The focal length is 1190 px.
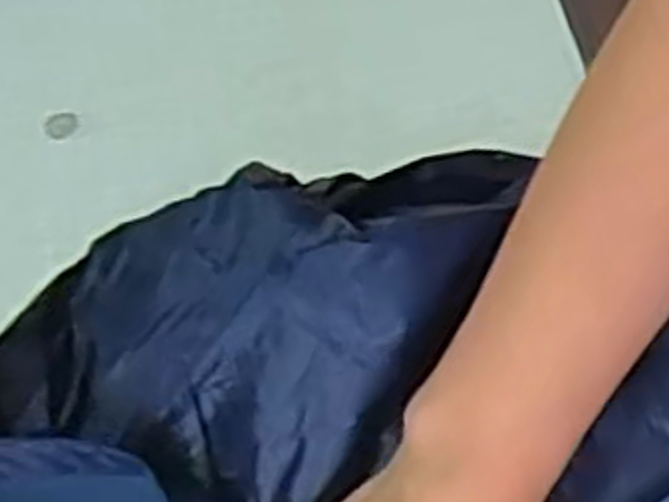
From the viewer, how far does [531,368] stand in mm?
375

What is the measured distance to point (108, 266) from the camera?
0.469 m

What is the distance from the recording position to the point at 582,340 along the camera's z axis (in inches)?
14.62

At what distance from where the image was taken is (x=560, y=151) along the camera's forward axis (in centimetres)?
36.9

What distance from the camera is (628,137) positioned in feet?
1.139

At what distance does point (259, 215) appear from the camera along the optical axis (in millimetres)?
431

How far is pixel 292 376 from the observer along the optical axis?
1.402 ft

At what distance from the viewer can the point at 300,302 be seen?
423 mm

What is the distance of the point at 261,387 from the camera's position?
0.432 m
